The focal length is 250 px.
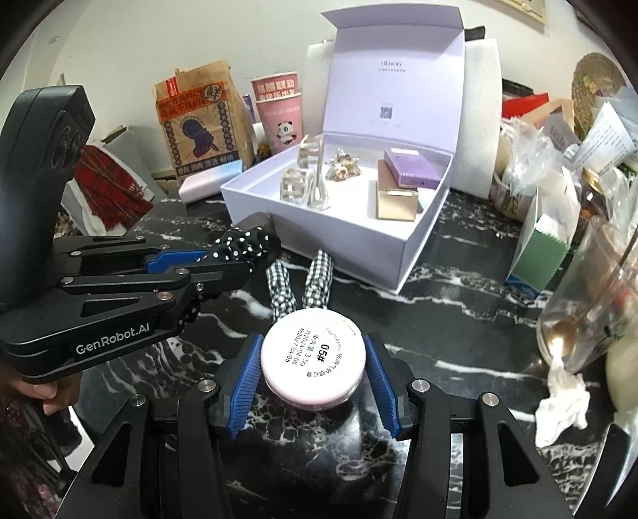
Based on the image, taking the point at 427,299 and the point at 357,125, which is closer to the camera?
the point at 427,299

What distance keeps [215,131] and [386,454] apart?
50.7 cm

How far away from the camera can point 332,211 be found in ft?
0.974

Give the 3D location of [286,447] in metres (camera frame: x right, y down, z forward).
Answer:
(-0.018, 0.113, 0.130)

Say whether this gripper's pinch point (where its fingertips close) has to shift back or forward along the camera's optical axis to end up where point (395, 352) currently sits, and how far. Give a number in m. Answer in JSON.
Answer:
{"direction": "forward", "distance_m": 0.039}

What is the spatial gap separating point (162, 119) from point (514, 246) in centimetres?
60.1

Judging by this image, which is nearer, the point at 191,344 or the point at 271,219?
the point at 191,344

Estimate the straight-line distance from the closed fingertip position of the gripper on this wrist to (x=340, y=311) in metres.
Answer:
0.074

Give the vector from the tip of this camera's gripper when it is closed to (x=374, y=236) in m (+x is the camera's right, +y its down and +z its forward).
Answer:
(0.043, -0.063, 0.050)

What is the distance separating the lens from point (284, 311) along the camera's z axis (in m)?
0.178

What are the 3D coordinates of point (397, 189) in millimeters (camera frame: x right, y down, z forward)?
(90, -90, 245)

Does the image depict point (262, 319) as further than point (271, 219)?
No

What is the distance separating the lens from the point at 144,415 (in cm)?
5.3

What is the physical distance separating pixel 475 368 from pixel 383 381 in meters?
0.122

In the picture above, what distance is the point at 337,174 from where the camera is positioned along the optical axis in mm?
343

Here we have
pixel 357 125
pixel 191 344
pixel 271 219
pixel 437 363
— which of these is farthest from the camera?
pixel 357 125

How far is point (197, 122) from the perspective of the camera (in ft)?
1.169

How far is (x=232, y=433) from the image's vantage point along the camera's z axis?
6.1 cm

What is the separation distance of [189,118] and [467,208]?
19.30 inches

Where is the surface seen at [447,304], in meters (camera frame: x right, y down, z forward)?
(0.115, 0.027, 0.190)

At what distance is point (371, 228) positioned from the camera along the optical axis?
0.579ft

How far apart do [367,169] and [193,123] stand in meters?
0.332

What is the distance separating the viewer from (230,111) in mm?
352

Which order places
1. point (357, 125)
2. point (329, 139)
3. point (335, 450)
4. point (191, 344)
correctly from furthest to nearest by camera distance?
point (329, 139) → point (357, 125) → point (191, 344) → point (335, 450)

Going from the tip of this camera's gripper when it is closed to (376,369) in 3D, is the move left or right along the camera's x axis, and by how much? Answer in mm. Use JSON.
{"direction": "right", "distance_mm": 23}

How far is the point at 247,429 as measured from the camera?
0.140 metres
